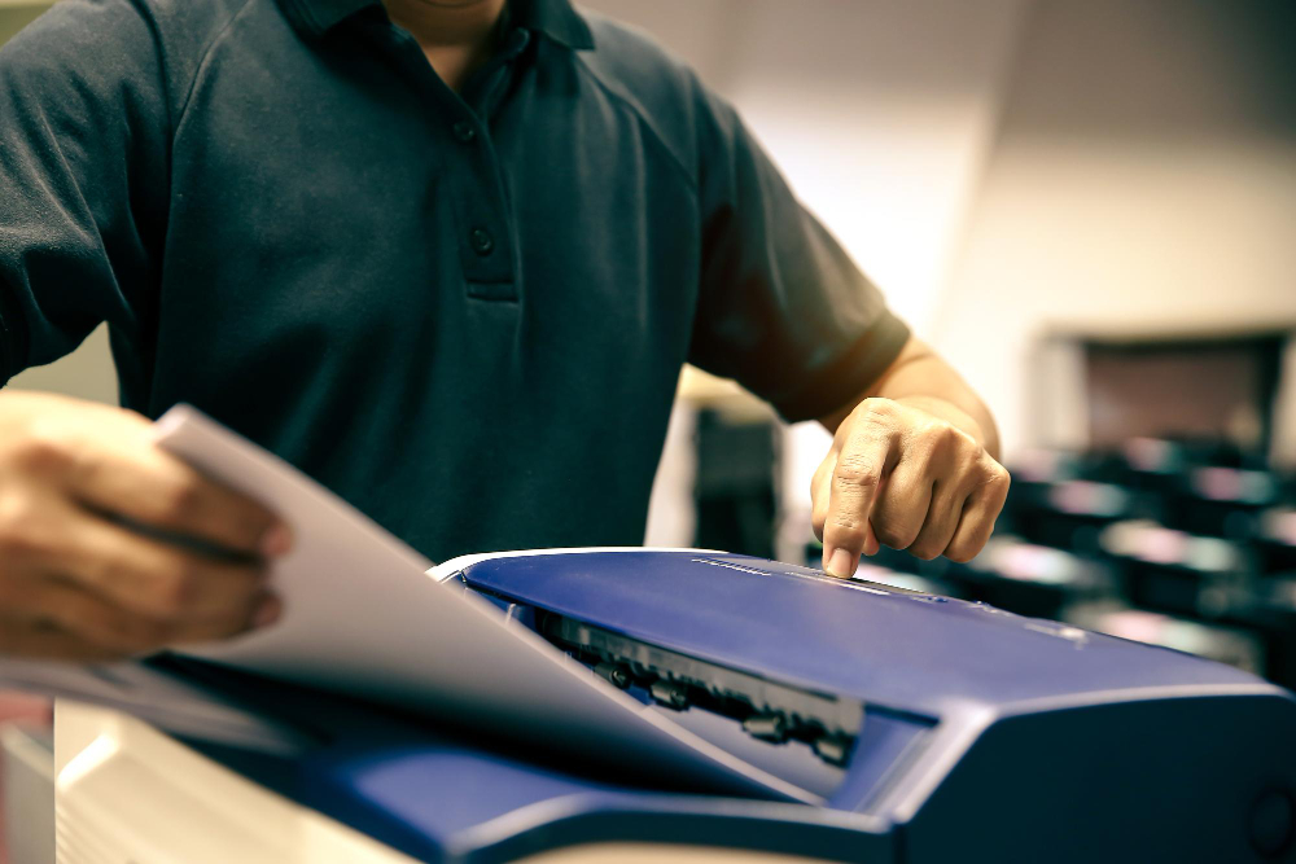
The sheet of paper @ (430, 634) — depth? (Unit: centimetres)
53.6 centimetres
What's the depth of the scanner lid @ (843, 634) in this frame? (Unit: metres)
0.647 metres
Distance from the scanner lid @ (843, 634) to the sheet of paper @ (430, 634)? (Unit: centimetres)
20.9 centimetres
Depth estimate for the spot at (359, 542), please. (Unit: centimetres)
50.6 centimetres
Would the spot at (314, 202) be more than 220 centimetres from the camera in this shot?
no
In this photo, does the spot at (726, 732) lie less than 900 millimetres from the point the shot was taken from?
yes
